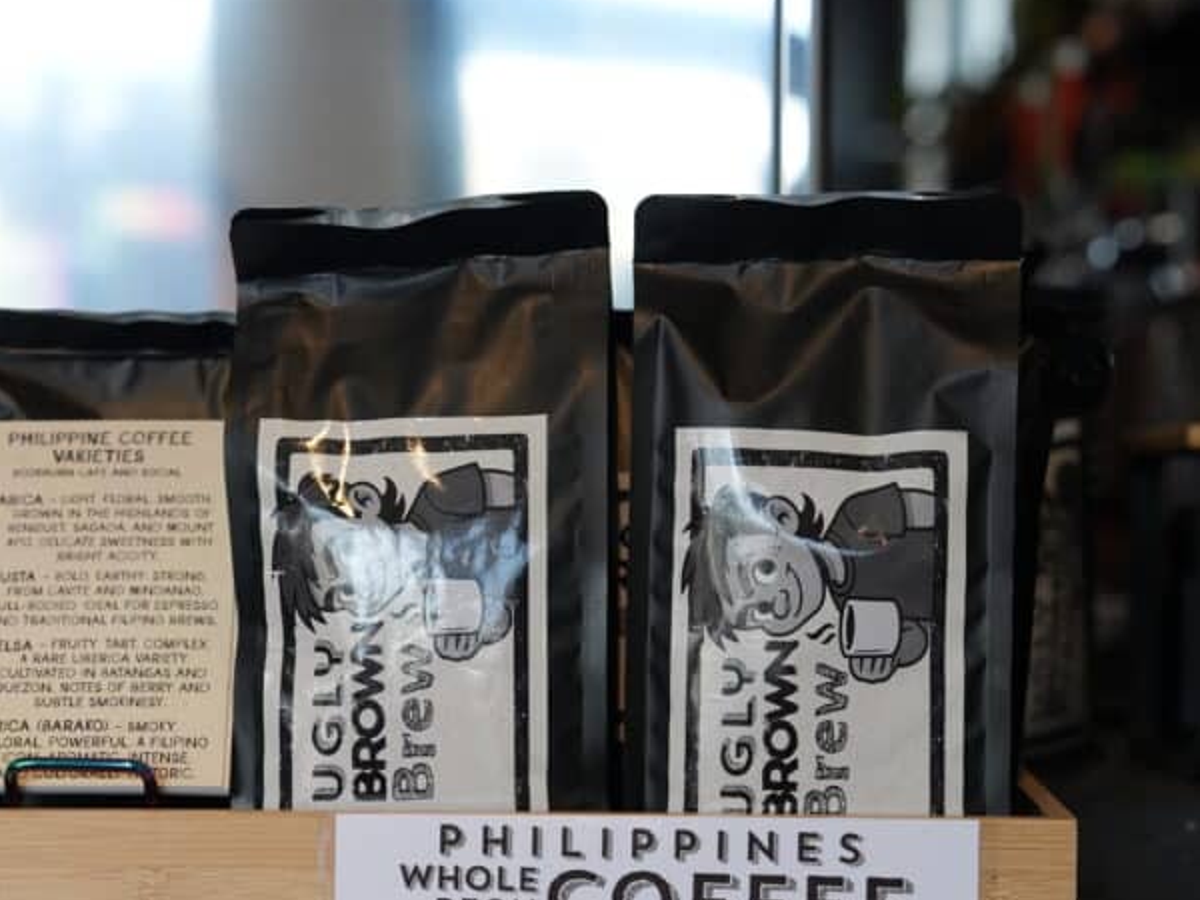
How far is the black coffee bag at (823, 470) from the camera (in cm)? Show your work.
Endpoints: (827, 197), (819, 817)
Real span ≈ 22.0 cm
Span in the image = √((827 - 819)² + (817 - 197)²) = 620 px
Focal length ≈ 3240 px
Distance from the camera = focal length × real span / span in the image = 3240 × 22.0 / 620 = 115.0 cm
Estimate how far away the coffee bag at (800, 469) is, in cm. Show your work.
Endpoints: (835, 194), (823, 814)
Real span ≈ 22.0 cm
Span in the image = √((835 - 823)² + (814 - 194)²) = 620 px
Distance from the camera = focal length × real span / span in the image = 3240 × 22.0 / 620 = 115.0 cm
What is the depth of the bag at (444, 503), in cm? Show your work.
Endpoints: (436, 208), (433, 812)
Real span ≈ 21.6 cm
Span in the image = √((436 - 433)² + (812 - 208)²) = 604 px
Distance from the camera = focal length × real span / span in the image = 3240 × 21.6 / 604 = 115.9 cm
